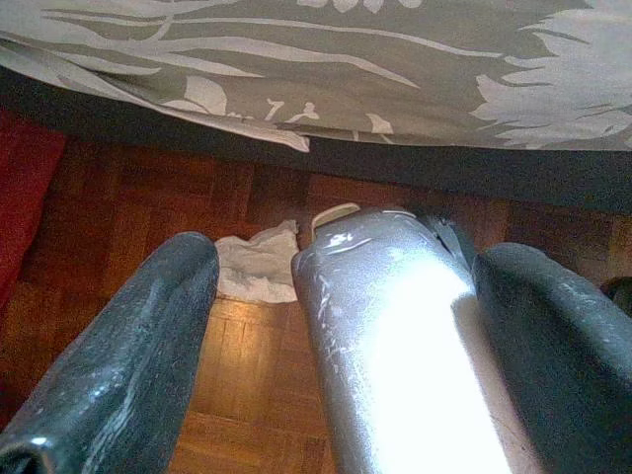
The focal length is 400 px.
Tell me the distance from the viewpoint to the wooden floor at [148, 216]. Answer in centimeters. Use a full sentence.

The estimated depth of the wooden floor at [148, 216] from the camera is 55.2 cm.

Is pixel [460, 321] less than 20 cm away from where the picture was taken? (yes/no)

Yes.

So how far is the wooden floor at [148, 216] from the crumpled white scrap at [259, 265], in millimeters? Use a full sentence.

The Euclidean distance from the wooden floor at [148, 216] to the crumpled white scrap at [259, 265] measures 171 mm.

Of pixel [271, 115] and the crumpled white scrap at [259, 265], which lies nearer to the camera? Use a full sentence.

Weighing pixel [271, 115] against the crumpled white scrap at [259, 265] for camera distance, the nearer is pixel [271, 115].

